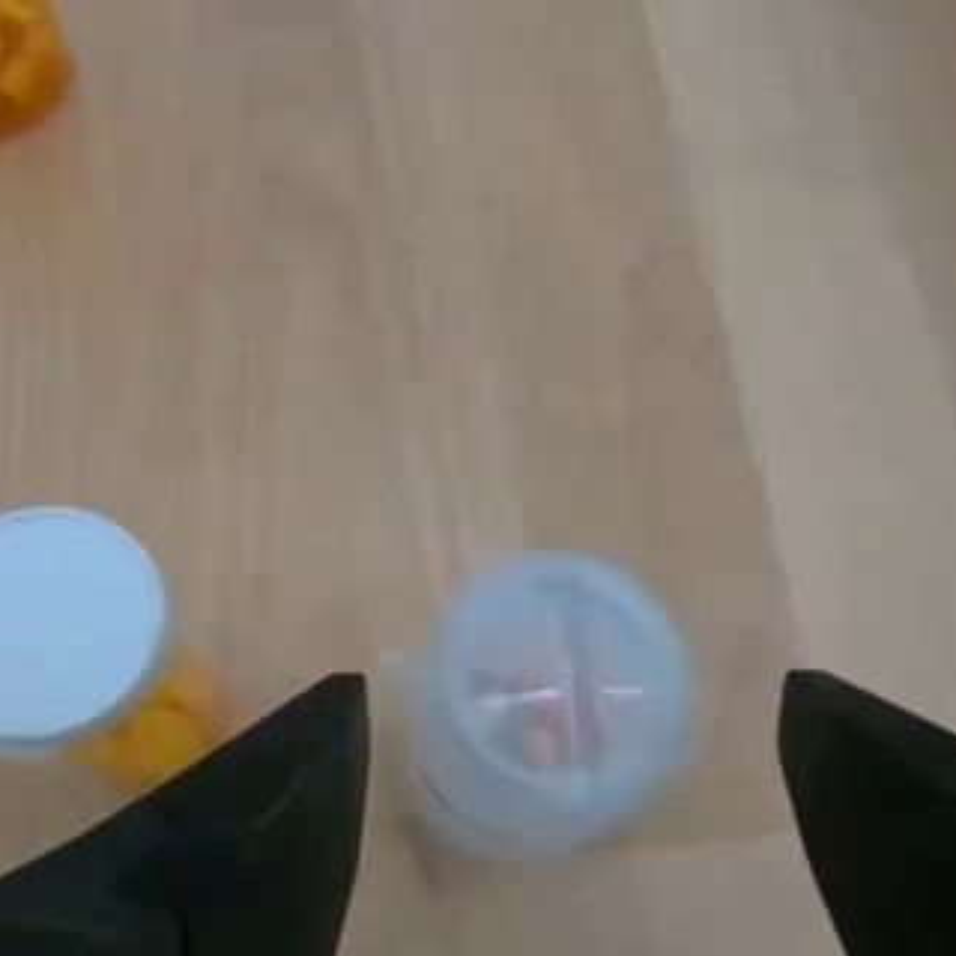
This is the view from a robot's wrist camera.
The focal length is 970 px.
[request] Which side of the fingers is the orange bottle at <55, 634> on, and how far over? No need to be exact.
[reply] My estimate is 6 centimeters left.
